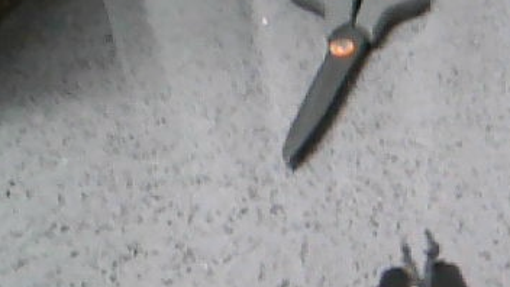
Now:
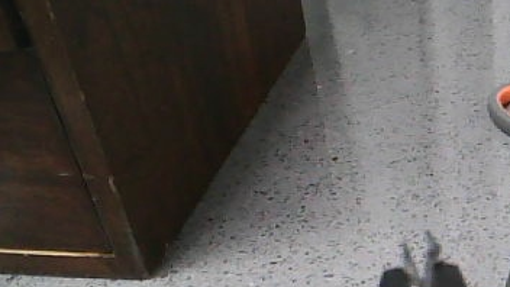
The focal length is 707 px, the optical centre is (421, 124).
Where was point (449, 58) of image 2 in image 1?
out of view
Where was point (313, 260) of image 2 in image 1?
[73, 124]
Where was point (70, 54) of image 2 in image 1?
out of view
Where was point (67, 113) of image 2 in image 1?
out of view
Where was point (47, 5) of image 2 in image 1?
out of view
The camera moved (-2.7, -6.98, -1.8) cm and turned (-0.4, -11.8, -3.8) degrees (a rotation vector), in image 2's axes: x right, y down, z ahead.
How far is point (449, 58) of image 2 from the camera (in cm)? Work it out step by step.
Match in image 1: out of view, so can't triangulate
Depth: about 47.6 cm
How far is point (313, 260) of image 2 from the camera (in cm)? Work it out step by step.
Match in image 1: (73, 124)
Lens distortion: small
Corrected for the turn = (73, 124) rotated by (0.4, 11.8, 3.8) degrees = (240, 102)
Shift in y = 102 - 260 = -158 px
Pixels from centre = 102 - 124 = -22 px
Depth = (focal length * move down - pixels from centre * move ahead) / shift = (707 * (-6.98) - (-22) * (-1.8)) / (-158) = (-4934.86 - 39.6) / (-158) = -4974.46 / (-158) = 31.5 cm
